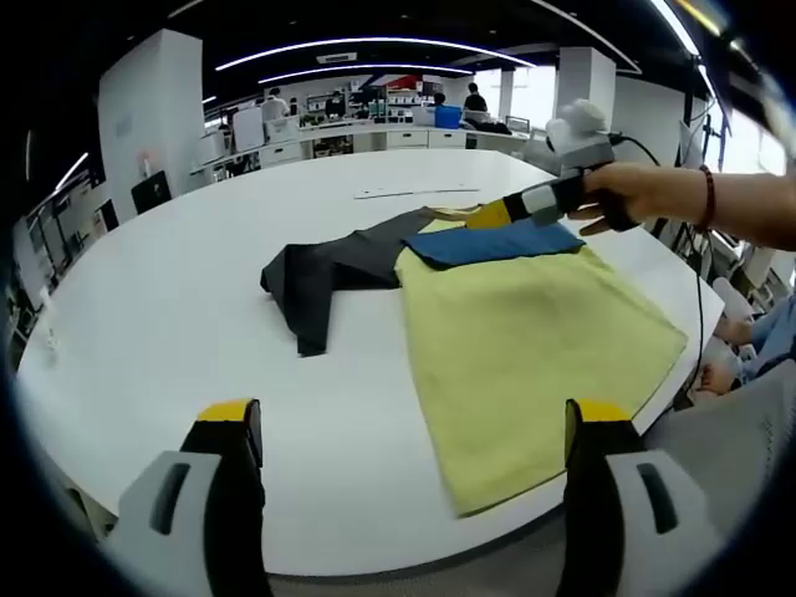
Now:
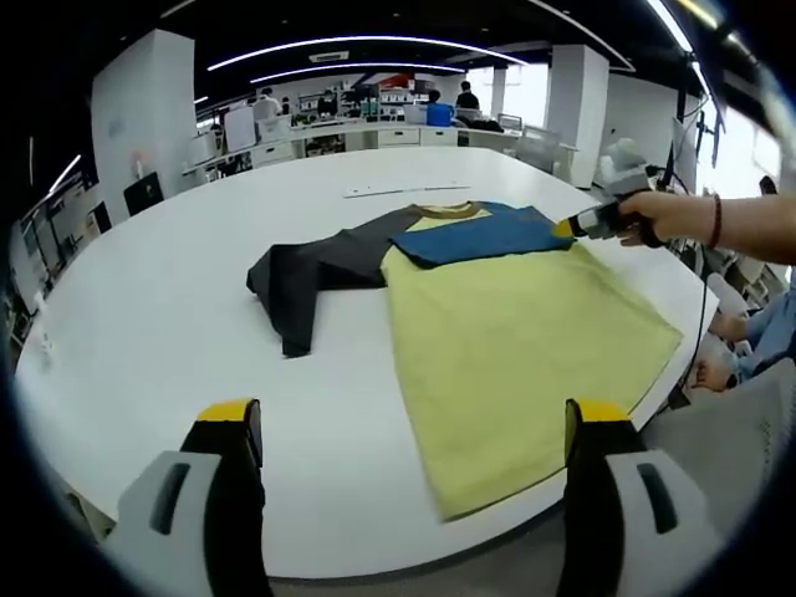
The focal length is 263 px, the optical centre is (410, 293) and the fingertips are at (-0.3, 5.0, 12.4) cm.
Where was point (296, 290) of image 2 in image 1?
[311, 290]
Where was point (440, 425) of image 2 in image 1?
[454, 424]
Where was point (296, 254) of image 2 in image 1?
[311, 254]
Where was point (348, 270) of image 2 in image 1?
[363, 271]
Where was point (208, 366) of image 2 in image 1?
[219, 364]
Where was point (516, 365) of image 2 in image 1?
[526, 366]
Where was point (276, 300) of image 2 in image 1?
[291, 299]
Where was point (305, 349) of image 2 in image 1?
[320, 348]
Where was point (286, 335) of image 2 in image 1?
[301, 334]
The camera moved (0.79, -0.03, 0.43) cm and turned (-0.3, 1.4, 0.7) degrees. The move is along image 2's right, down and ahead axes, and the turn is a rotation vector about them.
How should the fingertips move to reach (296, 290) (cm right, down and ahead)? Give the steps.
In image 1: (311, 290)
Lens distortion: small
Without the rotation = (311, 290) rotated by (0.3, -1.4, -0.7) degrees = (304, 290)
Shift in x = 304 − 296 = 8 px, too small to triangulate
Estimated depth ≈ 25.1 cm
Right of the camera ≈ -11.6 cm
Down from the camera ≈ -0.3 cm
Offset = (right, down, depth) − fingertips = (-11.6, -0.3, 25.1) − (-0.3, 5.0, 12.4) = (-11.3, -5.3, 12.7) cm
Would the fingertips close on that exact spot? no
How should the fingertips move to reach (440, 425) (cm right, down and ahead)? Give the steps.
In image 1: (454, 424)
Lens distortion: too large to triangulate
Estimated depth ≈ 16.9 cm
Right of the camera ≈ 2.2 cm
Down from the camera ≈ 9.4 cm
Offset = (right, down, depth) − fingertips = (2.2, 9.4, 16.9) − (-0.3, 5.0, 12.4) = (2.5, 4.4, 4.5) cm
Would the fingertips close on that exact spot? no
